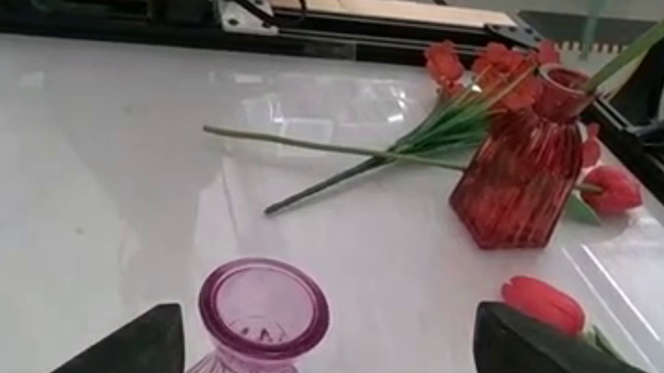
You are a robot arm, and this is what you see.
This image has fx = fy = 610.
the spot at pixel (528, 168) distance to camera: 15.0 inches
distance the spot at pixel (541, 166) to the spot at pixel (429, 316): 4.6 inches
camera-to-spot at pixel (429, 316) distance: 13.4 inches
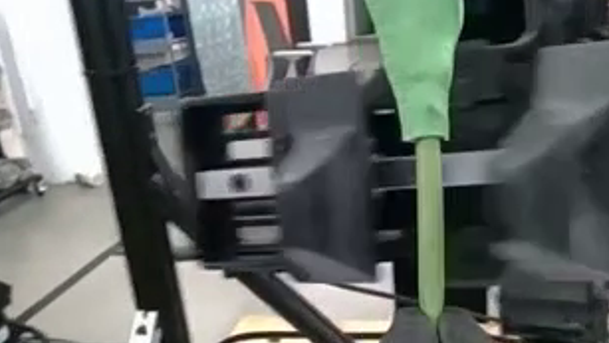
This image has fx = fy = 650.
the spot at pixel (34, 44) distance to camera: 175.5 inches
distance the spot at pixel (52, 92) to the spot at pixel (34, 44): 12.4 inches
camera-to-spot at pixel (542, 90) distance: 6.2 inches
